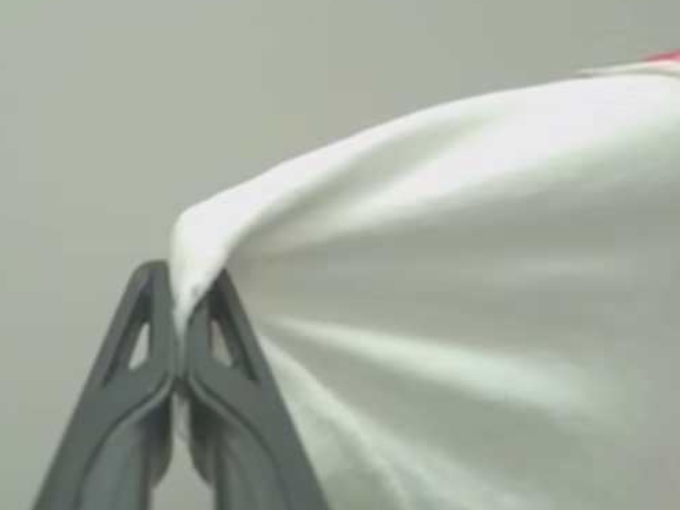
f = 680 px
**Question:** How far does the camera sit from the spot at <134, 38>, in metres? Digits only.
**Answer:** 0.409

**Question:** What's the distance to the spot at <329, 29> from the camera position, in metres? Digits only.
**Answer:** 0.455

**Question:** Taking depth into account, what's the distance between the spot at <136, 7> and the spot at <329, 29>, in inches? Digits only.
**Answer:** 5.1

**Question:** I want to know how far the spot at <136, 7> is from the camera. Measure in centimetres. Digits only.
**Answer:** 40.2

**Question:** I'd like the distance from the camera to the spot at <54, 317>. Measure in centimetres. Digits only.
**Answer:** 47.3

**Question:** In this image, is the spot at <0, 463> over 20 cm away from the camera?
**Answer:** Yep

